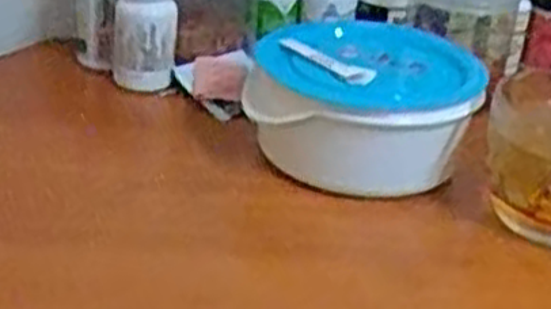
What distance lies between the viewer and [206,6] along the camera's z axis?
0.804 meters

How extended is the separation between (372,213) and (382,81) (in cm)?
8.9

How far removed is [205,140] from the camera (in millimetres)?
719

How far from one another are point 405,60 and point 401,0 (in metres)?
0.164

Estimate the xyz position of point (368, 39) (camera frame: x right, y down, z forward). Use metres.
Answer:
(0.068, -0.085, 0.716)

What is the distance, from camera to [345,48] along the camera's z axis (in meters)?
0.702

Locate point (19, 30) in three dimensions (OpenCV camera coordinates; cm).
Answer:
(-25.7, -12.5, 92.9)

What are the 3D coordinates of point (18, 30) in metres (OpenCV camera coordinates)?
(-0.259, -0.125, 0.930)

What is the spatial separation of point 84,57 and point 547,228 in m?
0.412

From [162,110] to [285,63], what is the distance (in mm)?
149

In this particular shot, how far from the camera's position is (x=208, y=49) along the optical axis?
822mm

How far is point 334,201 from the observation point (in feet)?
2.083

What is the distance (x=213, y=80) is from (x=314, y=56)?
0.430 ft

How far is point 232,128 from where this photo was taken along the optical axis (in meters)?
0.731

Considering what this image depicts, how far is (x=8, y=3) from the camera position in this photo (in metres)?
0.877

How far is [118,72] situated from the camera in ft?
2.489

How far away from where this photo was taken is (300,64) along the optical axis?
0.656 metres
